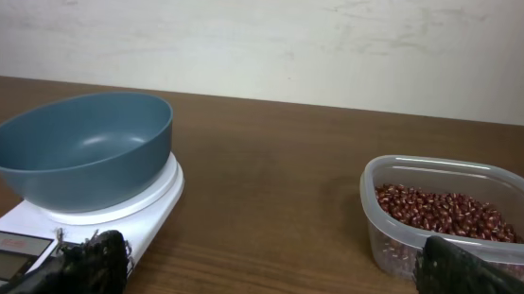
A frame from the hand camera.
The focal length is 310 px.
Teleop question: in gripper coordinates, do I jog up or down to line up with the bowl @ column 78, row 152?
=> down
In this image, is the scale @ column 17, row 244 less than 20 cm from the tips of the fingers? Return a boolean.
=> false
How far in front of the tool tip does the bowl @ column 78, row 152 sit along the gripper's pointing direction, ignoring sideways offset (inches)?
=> 9.9 in
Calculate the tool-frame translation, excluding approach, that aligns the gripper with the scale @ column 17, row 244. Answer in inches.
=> 9.3 in to the left; 5.2 in down
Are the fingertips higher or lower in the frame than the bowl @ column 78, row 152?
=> lower
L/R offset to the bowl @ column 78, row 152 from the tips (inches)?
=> 9.4 in to the left
